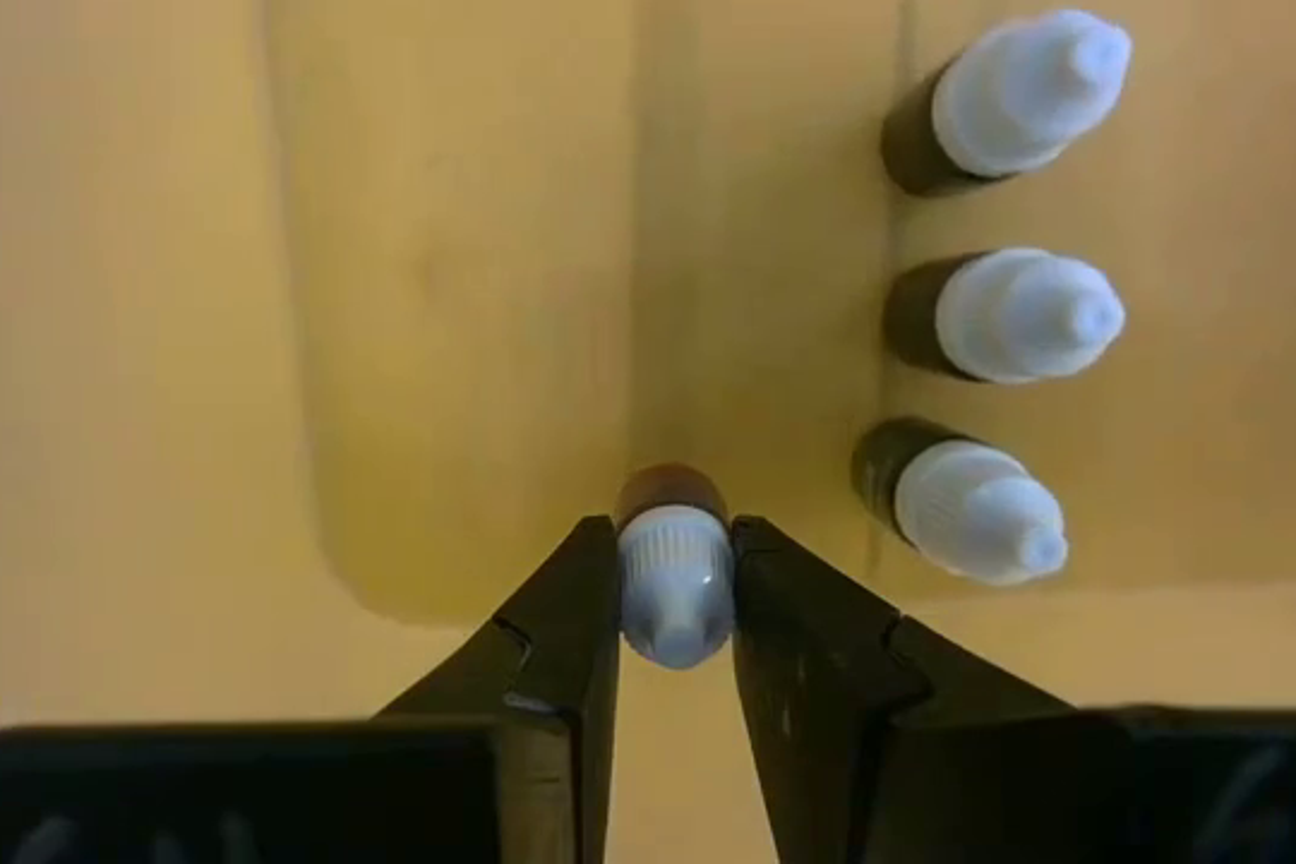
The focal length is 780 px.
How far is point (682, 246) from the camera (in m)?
0.14
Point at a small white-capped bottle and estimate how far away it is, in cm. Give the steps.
Position in the image: (1026, 92)
Opposite edges: (966, 48), (1051, 159)
Span in the image = √((1051 - 966)² + (159 - 48)²) = 140 px
Real span ≈ 1.7 cm
Depth = focal length × real span / span in the image = 780 × 1.7 / 140 = 9.5 cm
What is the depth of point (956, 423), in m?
0.14
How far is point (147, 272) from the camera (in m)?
0.14
